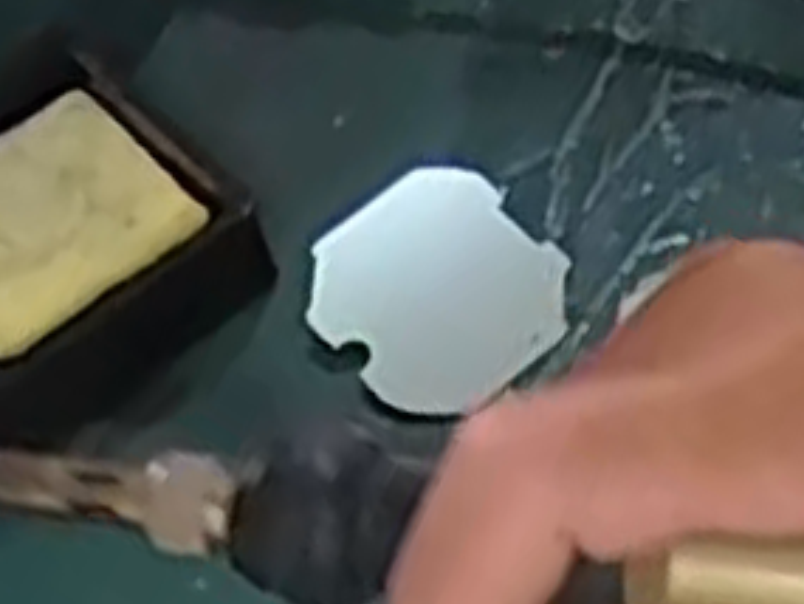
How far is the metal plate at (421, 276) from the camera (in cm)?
37.8
